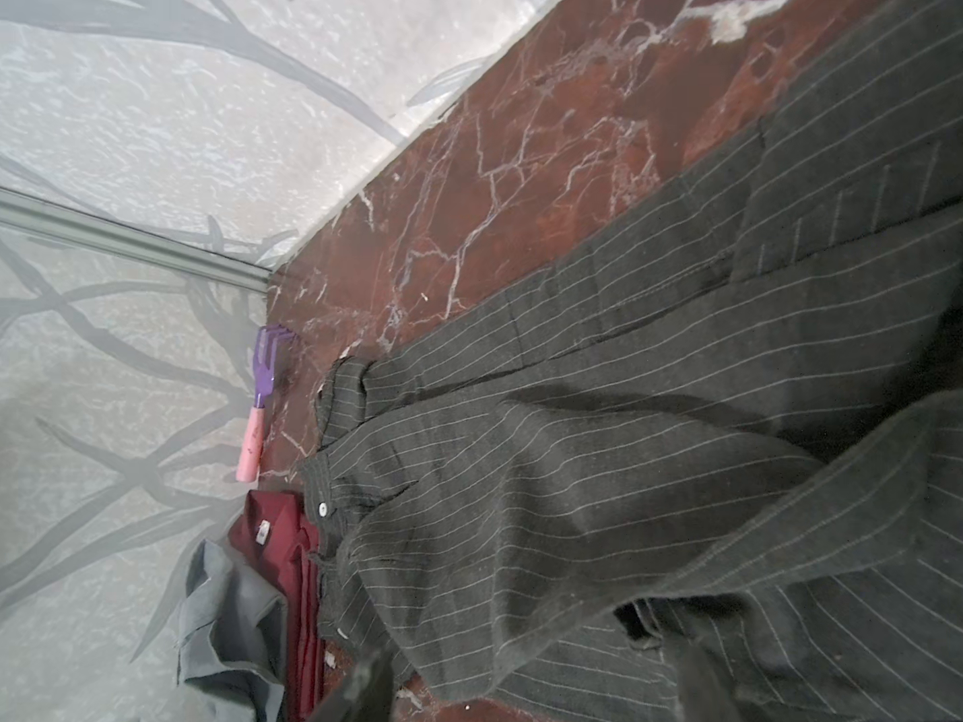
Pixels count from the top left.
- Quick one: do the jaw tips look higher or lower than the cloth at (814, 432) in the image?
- Lower.
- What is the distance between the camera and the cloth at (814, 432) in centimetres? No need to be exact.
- 17 centimetres.
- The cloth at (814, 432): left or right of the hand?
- Right.
